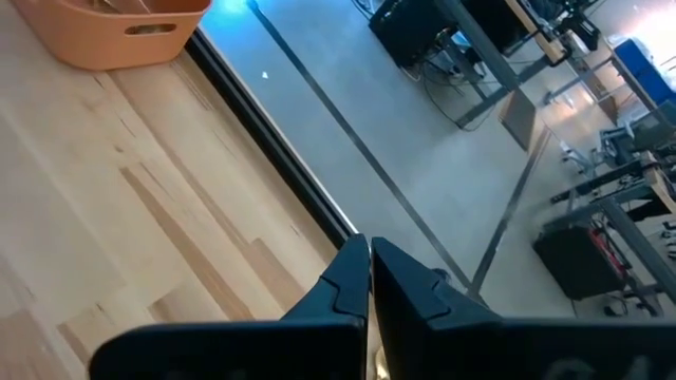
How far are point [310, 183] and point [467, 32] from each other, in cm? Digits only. 262.4
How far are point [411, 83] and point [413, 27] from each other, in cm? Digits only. 41.4
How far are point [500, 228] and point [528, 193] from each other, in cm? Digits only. 86.3
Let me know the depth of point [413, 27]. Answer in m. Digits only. 2.597
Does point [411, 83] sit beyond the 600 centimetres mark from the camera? No.
